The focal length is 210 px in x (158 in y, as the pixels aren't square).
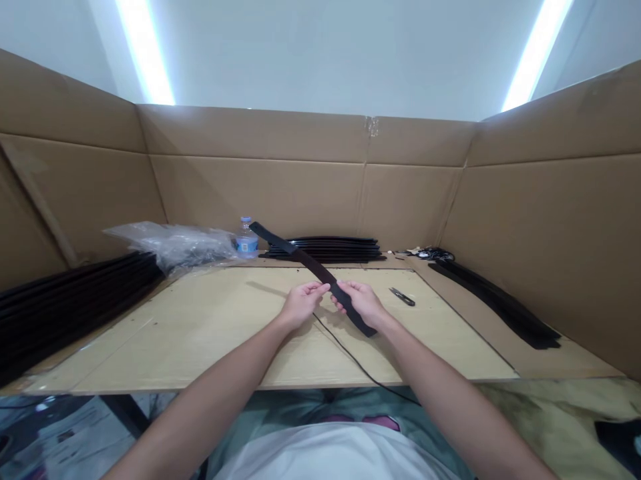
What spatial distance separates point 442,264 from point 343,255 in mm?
359

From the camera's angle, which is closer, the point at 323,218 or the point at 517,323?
the point at 517,323

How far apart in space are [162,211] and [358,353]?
2.862 ft

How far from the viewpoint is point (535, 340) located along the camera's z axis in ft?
1.294

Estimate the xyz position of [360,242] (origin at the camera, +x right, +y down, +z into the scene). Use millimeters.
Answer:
(155, 15, 803)

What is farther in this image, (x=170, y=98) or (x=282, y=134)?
(x=170, y=98)

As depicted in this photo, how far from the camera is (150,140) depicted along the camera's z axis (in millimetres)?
696

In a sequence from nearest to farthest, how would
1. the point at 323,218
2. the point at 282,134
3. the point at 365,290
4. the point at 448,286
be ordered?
1. the point at 365,290
2. the point at 448,286
3. the point at 282,134
4. the point at 323,218

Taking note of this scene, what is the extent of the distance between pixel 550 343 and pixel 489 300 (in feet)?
0.486

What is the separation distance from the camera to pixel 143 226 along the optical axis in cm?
66.1

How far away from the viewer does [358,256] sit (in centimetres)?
78.5

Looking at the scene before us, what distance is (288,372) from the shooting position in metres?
0.328

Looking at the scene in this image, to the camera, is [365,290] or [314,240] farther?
[314,240]

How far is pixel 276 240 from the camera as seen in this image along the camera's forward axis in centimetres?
48.2

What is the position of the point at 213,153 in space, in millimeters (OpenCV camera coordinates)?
(-356, -384, 717)

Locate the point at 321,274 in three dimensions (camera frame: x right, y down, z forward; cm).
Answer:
(0.3, 9.5, 43.4)

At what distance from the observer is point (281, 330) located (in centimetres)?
35.9

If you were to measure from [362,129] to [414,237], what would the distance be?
559 millimetres

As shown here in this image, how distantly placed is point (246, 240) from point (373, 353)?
0.600 m

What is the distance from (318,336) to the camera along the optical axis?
0.406 meters

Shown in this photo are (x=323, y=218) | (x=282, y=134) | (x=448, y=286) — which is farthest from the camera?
(x=323, y=218)

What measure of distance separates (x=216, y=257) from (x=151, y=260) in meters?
0.165

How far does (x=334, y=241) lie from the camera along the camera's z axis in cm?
80.1
